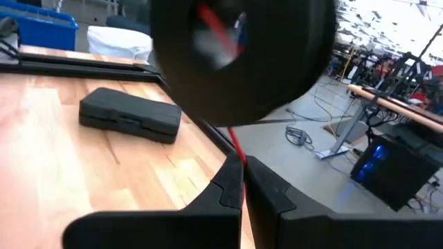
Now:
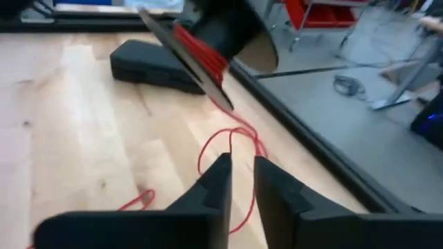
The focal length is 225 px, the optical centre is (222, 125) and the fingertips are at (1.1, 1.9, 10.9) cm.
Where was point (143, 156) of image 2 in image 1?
[110, 206]
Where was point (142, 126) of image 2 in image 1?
[109, 175]
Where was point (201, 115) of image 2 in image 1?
[170, 164]
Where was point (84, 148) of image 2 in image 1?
[43, 197]
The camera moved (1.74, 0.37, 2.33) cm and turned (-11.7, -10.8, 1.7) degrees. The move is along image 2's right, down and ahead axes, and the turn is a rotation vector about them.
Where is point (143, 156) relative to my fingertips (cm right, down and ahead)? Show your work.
Same point in image 1: (110, 206)
Lens distortion: small
With the camera's turn undone = (110, 206) rotated by (11.7, 10.8, -1.7) degrees = (164, 156)
Shift in x = 164 - 143 = 21 px
Pixels from centre = 164 - 222 = -58 px
Depth = (focal length × move right - pixels from centre × move ahead) / shift = (225 × 1.74 - (-58) × 2.33) / 21 = (391.5 - (-135.14)) / 21 = 526.64 / 21 = 25.1 cm
Right of the camera = (x - centre x) × depth / focal length = (143 - 222) × 25.1 / 225 = -8.8 cm
Down from the camera = (y - centre y) × depth / focal length = (156 - 125) × 25.1 / 225 = 3.5 cm
Offset = (right, down, depth) - fingertips = (-8.8, 3.5, 25.1) - (1.1, 1.9, 10.9) = (-9.9, 1.6, 14.2) cm
Between the fingers? no
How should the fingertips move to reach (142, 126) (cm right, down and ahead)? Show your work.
Same point in image 1: (109, 175)
Lens distortion: small, but the point shifts too little to triangulate reliably
Estimated depth ≈ 29.4 cm
Right of the camera = (x - centre x) × depth / focal length = (142 - 222) × 29.4 / 225 = -10.5 cm
Down from the camera = (y - centre y) × depth / focal length = (126 - 125) × 29.4 / 225 = 0.1 cm
Offset = (right, down, depth) - fingertips = (-10.5, 0.1, 29.4) - (1.1, 1.9, 10.9) = (-11.6, -1.8, 18.5) cm
Between the fingers? no
